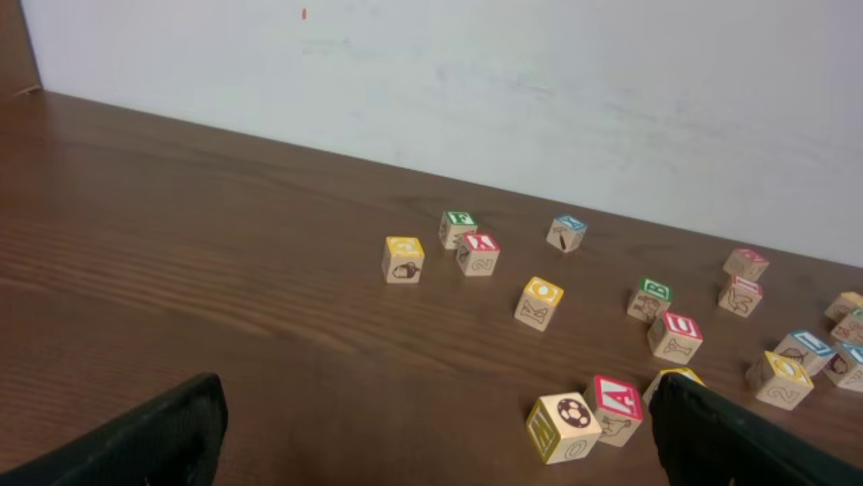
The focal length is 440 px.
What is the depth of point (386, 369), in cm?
30.8
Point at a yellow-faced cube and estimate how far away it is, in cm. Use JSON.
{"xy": [544, 294], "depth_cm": 37.1}
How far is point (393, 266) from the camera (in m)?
0.381
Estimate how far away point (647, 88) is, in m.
0.540
